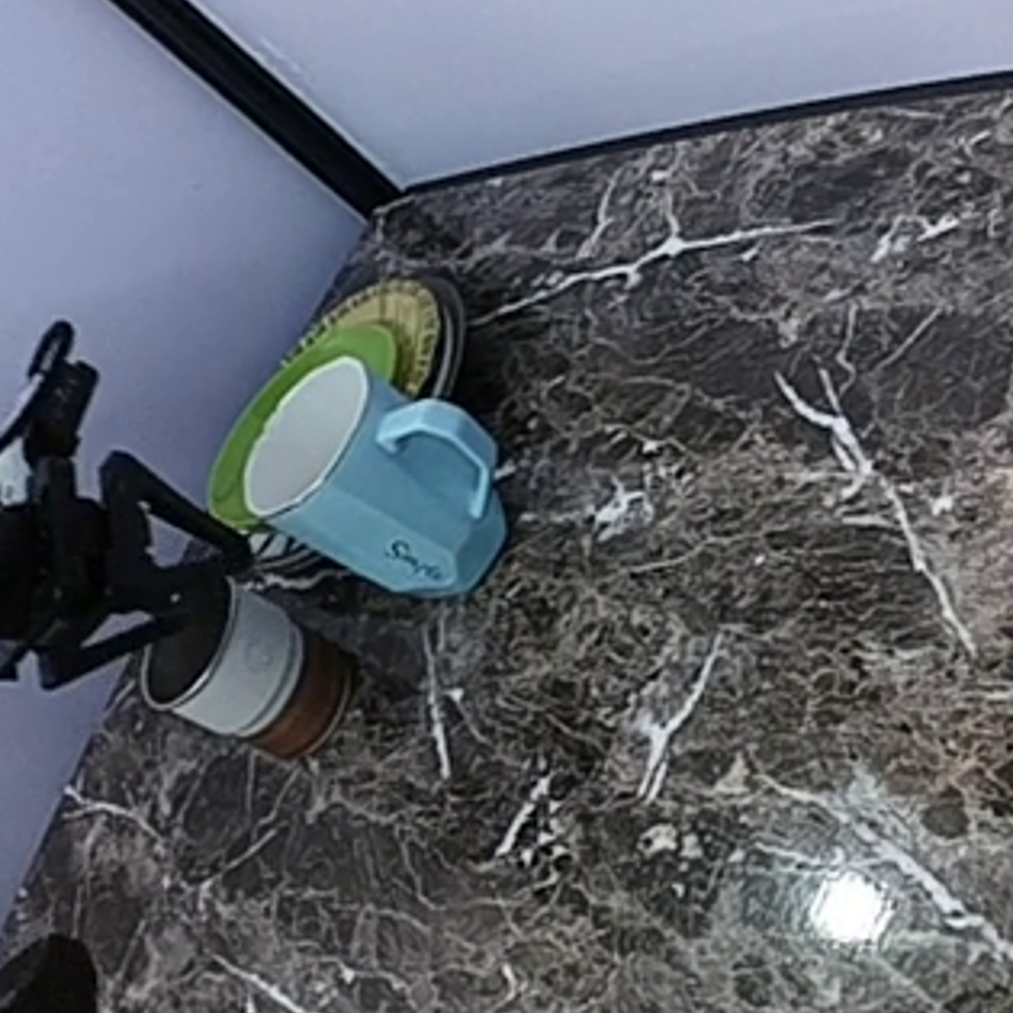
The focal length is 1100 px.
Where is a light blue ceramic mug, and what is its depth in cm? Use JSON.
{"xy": [371, 477], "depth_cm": 46.4}
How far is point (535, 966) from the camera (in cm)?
39.1
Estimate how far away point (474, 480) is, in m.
0.501
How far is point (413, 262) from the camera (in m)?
0.767
